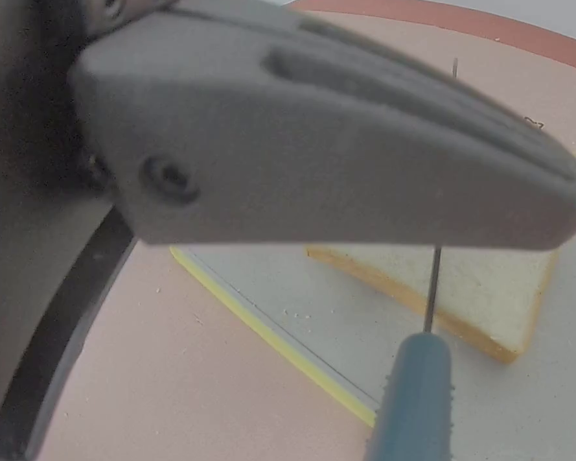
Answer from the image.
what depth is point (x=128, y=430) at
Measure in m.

Approximately 0.130 metres.

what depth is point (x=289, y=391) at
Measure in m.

Approximately 0.123 metres.

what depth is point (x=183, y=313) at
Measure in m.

Approximately 0.162 metres.

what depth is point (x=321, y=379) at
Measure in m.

Approximately 0.121 metres.

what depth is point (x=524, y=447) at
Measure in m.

Approximately 0.080 metres.

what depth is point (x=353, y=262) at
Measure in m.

Approximately 0.143 metres.

